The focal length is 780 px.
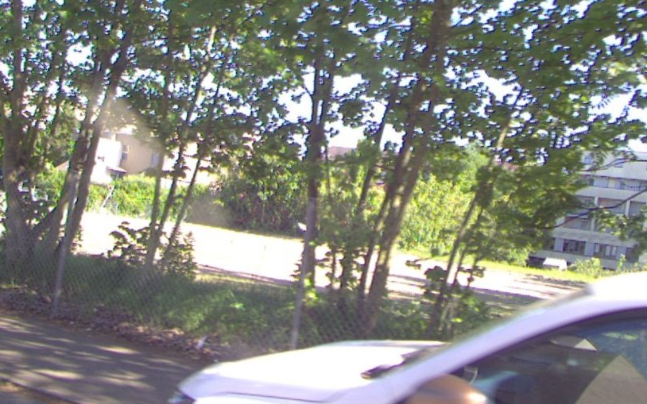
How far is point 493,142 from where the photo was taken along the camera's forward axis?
854 centimetres

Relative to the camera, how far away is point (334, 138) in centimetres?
854

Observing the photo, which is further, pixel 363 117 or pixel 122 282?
pixel 363 117

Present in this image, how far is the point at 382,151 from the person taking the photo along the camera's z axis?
365 inches

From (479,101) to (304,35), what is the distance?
4509 mm

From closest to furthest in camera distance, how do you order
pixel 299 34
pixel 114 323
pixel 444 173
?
pixel 299 34, pixel 114 323, pixel 444 173

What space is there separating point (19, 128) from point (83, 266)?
192cm

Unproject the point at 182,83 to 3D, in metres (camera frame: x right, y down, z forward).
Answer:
(-2.18, -1.76, 12.10)

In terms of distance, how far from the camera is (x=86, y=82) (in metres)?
11.7

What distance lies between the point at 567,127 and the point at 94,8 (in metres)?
4.80

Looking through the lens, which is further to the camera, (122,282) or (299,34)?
(122,282)

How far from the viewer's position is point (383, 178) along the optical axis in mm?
9482

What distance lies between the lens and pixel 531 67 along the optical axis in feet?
25.1

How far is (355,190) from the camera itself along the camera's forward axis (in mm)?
7831

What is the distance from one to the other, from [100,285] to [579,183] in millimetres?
6545

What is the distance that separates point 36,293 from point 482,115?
5.70m

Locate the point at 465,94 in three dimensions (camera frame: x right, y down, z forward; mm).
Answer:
(1800, -1315, 10115)

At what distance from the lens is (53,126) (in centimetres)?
1080

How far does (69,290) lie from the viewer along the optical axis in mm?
9725

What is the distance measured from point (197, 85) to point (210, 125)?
8.98ft

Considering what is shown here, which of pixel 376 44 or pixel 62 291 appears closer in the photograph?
pixel 376 44

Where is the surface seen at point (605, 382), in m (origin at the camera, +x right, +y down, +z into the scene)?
(1.12, 0.69, 3.14)

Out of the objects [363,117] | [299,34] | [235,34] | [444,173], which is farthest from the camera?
[363,117]
